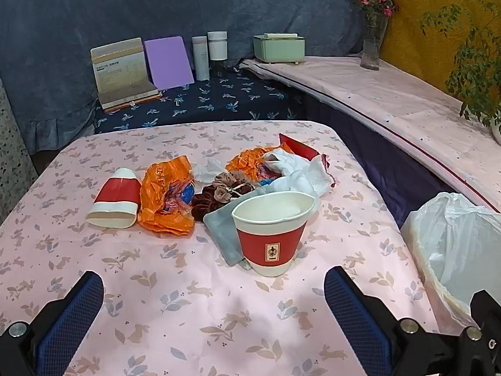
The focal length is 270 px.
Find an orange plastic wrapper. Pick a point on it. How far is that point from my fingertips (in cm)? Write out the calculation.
Where the fingertips would meet: at (211, 261), depth ~ 13.1 cm
Orange plastic wrapper: at (167, 198), depth ~ 40.6 cm
Forward = object depth - fingertip depth = 40.6 - 13.1 = 27.5 cm
Right of the fingertips ~ -6.7 cm
Down from the fingertips ~ -2.4 cm
Distance = sqrt(forward**2 + right**2 + down**2) = sqrt(27.5**2 + (-6.7)**2 + (-2.4)**2) = 28.4 cm
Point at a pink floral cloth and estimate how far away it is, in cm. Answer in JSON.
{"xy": [189, 345], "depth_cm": 23.7}
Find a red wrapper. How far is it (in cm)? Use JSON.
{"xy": [296, 147], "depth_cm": 44.5}
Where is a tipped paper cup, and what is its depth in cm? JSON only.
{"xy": [116, 200], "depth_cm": 36.7}
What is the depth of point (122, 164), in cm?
51.9
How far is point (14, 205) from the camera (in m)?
0.679
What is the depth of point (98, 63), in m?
0.871
